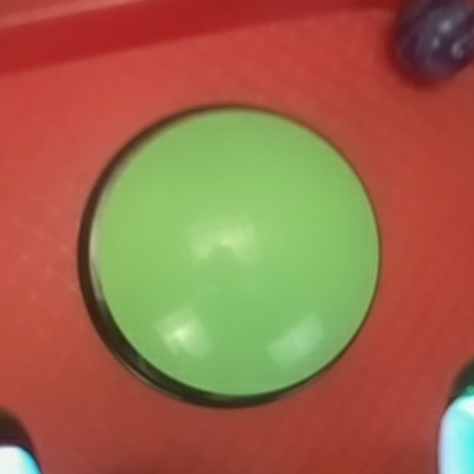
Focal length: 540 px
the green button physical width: 71 millimeters
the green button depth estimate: 128 millimeters
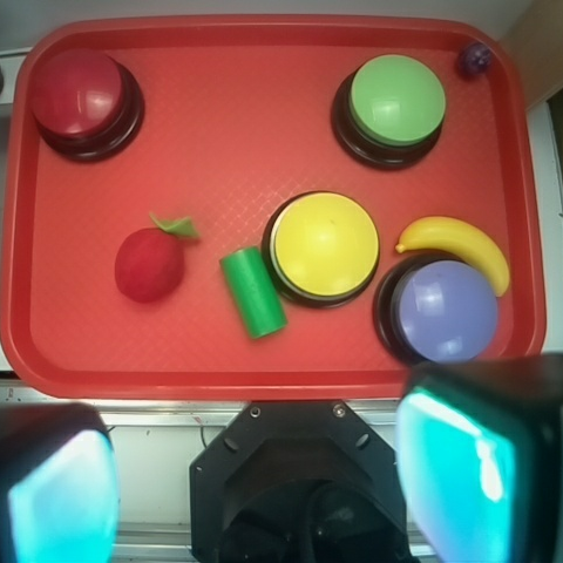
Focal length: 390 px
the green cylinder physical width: 29 millimeters
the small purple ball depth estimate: 289 millimeters
